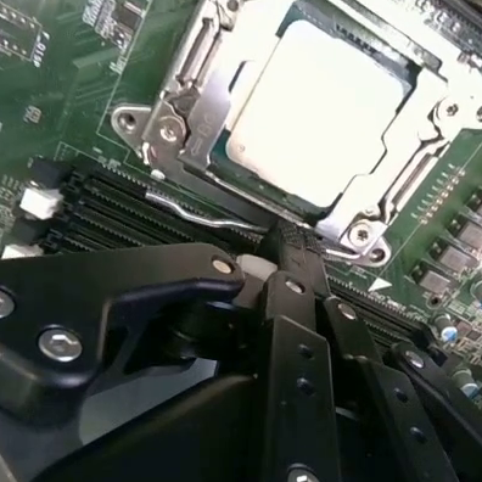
Query: What is the distance between the camera and the cpu at (x=321, y=106)? Answer in centimeters.
Result: 13.8
Query: Would you mind estimating how wide the cpu at (x=321, y=106) is? Answer in centimeters.
Result: 4.3
